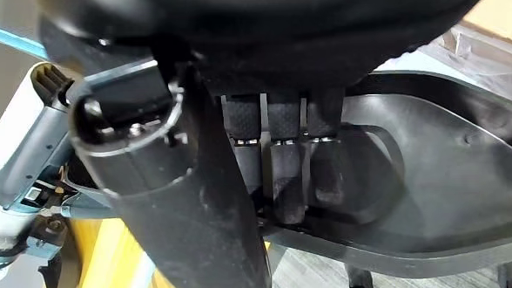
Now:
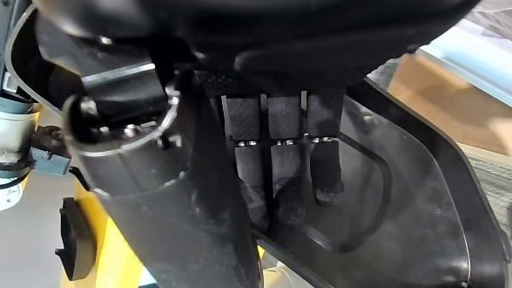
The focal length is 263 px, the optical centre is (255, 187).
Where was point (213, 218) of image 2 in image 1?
on the gripper
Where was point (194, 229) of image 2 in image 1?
on the gripper
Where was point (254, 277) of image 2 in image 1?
on the gripper
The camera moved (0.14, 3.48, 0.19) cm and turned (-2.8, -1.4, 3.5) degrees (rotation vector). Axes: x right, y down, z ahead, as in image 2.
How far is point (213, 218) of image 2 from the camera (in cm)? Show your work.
Match in image 1: it moves with the camera, so can't triangulate
Depth by eye ≈ 6.0 cm
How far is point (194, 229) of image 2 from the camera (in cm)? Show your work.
Match in image 1: it moves with the camera, so can't triangulate
Depth by eye ≈ 5.9 cm
